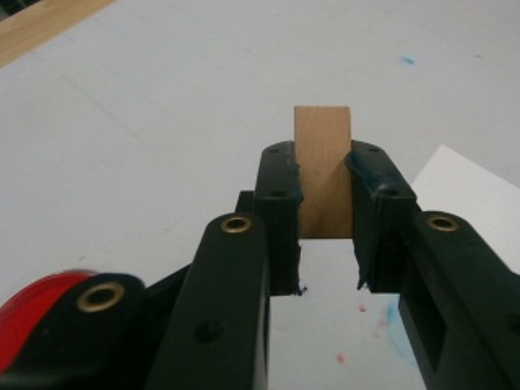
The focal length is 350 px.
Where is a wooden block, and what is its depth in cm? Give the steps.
Location: (322, 122)
Opposite edges: (322, 107), (324, 237)
Size in pixels = sqrt((324 - 322)^2 + (237 - 107)^2) = 130 px
Real size ≈ 3.8 cm
Distance from the camera = focal length * real size / size in pixels = 350 * 3.8 / 130 = 10.2 cm
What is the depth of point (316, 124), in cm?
10.4
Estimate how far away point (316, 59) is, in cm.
29.6
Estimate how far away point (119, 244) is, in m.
0.221
